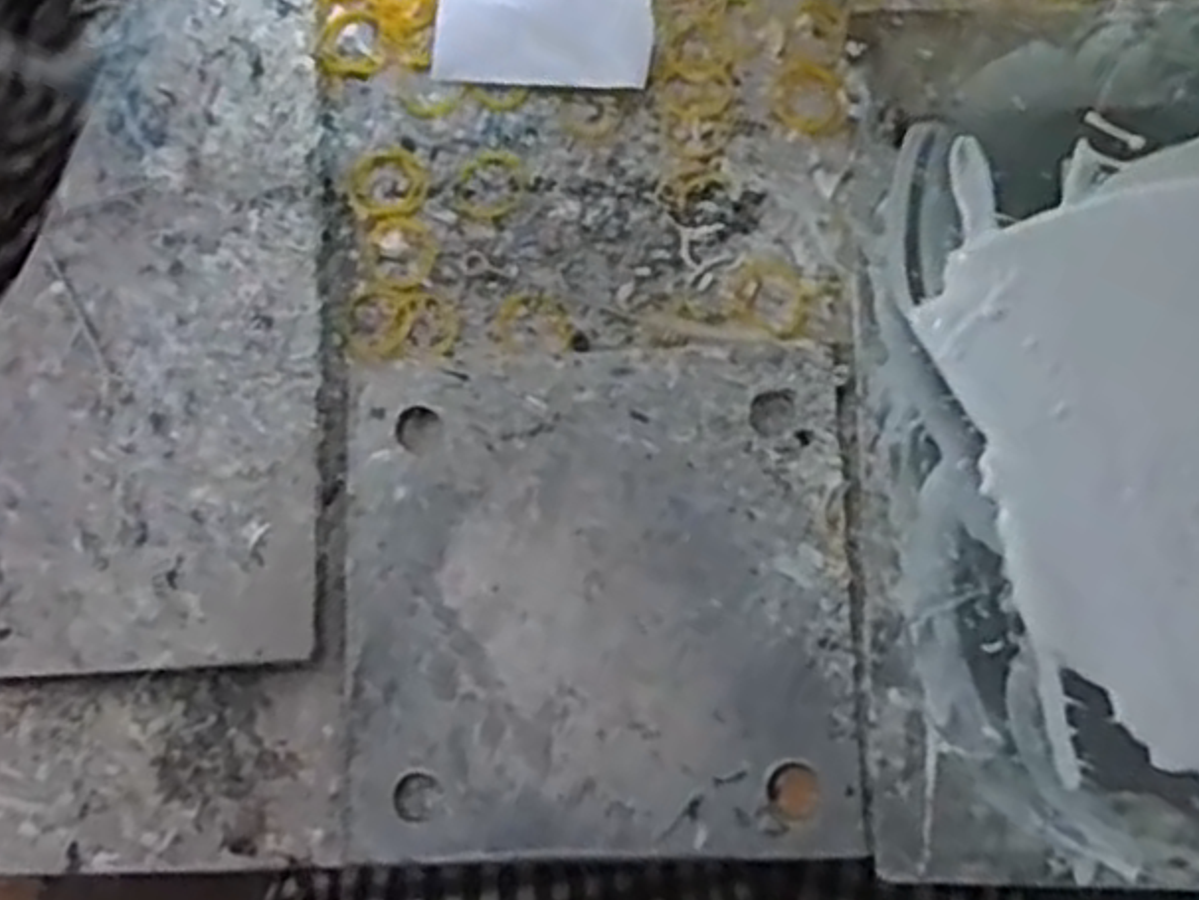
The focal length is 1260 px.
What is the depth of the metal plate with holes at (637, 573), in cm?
49.6
